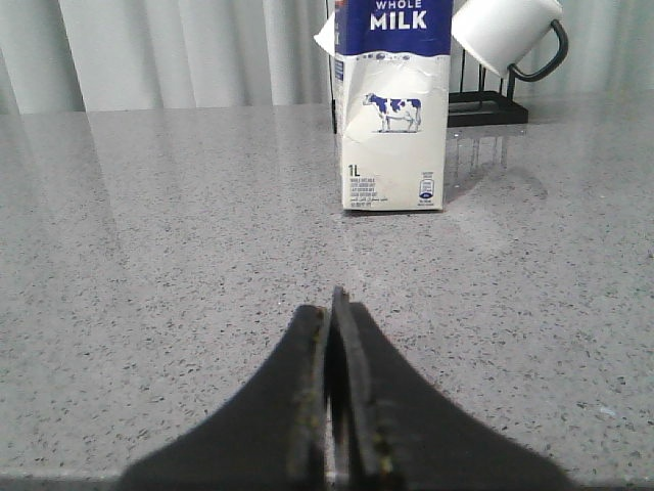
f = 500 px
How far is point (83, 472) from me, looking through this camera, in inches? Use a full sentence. The distance from the camera to point (83, 472) is 7.3 in.
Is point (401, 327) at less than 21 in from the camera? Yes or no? Yes.
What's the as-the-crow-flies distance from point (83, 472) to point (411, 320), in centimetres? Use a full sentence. The direct distance between point (83, 472) and point (411, 320) works out to 15.5 cm.
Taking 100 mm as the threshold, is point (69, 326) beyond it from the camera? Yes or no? Yes.
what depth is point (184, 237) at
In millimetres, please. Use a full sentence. In camera coordinates, point (184, 237) has a depth of 359 mm.
